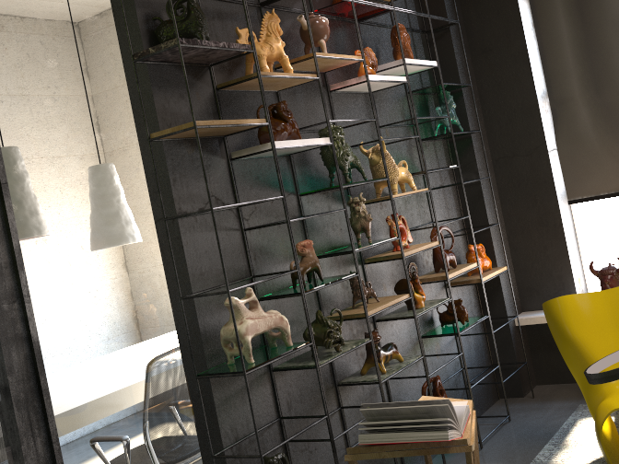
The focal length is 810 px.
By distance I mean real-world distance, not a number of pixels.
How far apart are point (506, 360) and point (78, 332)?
3.66 m

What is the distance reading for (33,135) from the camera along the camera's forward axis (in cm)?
305

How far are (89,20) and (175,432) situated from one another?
1.72 metres

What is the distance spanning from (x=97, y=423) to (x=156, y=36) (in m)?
1.63

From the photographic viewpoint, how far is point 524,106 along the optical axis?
5.85m

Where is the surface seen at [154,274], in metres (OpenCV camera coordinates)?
(-0.64, 0.18, 3.44)

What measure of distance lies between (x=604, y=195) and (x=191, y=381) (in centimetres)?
344

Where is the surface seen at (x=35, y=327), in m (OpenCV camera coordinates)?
(-0.95, 0.33, 2.92)

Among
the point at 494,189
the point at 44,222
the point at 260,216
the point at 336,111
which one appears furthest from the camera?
the point at 494,189

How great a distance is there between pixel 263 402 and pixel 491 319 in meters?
2.59

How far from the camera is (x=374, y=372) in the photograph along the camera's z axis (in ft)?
14.3

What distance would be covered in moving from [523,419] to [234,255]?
264cm

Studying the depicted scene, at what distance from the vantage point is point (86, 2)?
3.34 meters

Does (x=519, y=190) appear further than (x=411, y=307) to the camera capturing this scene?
Yes

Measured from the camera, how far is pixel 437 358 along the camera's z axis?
5.26m

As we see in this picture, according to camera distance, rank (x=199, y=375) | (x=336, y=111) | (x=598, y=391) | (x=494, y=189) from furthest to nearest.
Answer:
(x=494, y=189) > (x=336, y=111) > (x=598, y=391) > (x=199, y=375)

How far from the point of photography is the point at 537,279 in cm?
598

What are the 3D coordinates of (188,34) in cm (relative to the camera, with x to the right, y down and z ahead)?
(-52, -85, 350)

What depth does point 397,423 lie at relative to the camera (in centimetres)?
350

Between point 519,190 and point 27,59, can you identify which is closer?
point 27,59

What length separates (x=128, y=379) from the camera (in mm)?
3252

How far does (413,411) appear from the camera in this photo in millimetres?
3479

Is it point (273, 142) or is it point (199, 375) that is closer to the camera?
point (199, 375)
